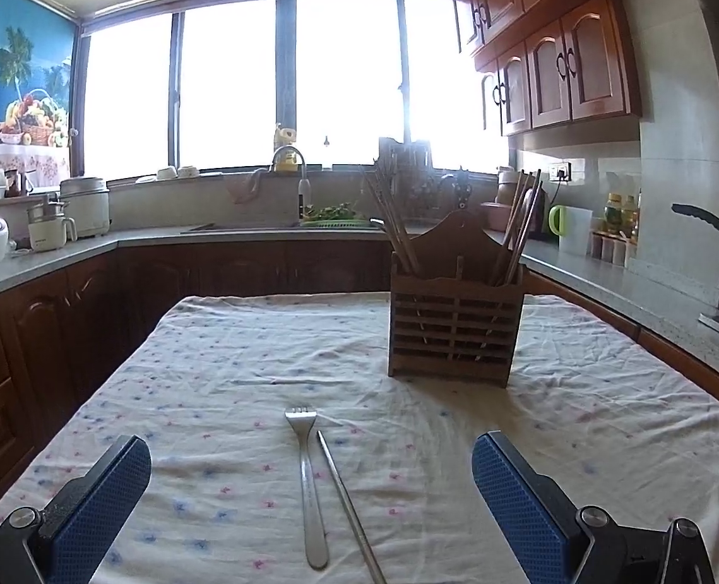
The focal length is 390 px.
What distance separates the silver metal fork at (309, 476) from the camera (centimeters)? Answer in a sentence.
The estimated depth of the silver metal fork at (309, 476) from the camera is 26.2 cm.

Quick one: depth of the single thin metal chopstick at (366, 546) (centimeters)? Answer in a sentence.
From the viewpoint of this photo, the single thin metal chopstick at (366, 546) is 19.9 cm away.

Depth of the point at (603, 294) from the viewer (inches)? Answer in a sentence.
The depth of the point at (603, 294) is 27.2 in.

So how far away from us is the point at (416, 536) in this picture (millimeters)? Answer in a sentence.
From where the picture was taken, the point at (416, 536) is about 209 mm away.

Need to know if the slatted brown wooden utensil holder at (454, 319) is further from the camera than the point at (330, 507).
yes

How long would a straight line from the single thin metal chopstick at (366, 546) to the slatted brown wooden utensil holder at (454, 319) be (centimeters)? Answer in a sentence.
The segment joining the single thin metal chopstick at (366, 546) and the slatted brown wooden utensil holder at (454, 319) has a length of 25.9 cm.

